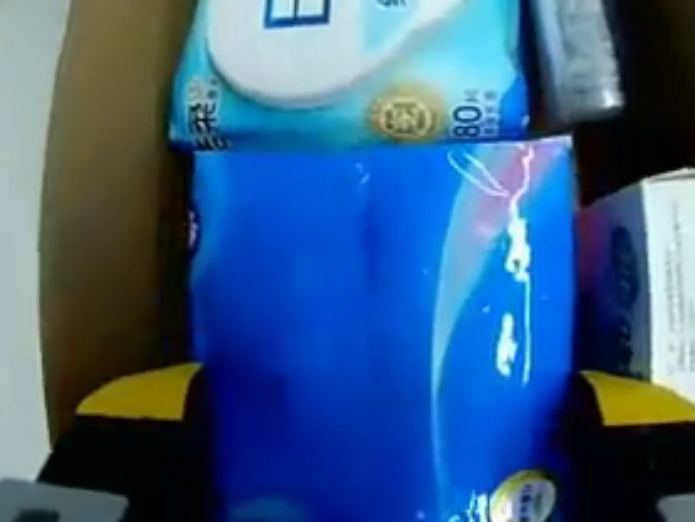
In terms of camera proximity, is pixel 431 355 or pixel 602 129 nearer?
pixel 431 355

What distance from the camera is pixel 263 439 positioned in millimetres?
118

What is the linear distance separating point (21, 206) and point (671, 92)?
0.257m

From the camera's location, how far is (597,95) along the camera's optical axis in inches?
5.15

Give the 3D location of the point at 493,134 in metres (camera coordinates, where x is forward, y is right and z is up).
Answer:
(0.121, 0.036, 0.030)

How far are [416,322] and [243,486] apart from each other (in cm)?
5.8

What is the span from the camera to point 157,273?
13.9 cm

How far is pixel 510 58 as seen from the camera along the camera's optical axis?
0.118 meters

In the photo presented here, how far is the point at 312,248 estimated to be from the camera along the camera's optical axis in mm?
118

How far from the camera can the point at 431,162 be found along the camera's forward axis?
11.4cm

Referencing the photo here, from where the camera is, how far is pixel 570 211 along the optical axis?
11.1cm

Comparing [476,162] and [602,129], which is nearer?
[476,162]

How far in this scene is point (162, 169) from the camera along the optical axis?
0.142m

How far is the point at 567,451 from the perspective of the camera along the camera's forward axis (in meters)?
0.105

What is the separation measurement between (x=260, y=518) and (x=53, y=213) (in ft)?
0.278

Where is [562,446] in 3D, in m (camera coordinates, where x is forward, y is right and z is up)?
(0.107, 0.047, -0.044)

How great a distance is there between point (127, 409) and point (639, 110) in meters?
0.151

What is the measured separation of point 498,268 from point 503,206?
14 millimetres

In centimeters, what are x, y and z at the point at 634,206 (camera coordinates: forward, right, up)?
(10.2, 6.3, 0.9)

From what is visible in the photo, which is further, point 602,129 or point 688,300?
point 602,129

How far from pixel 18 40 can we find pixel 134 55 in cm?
15.6
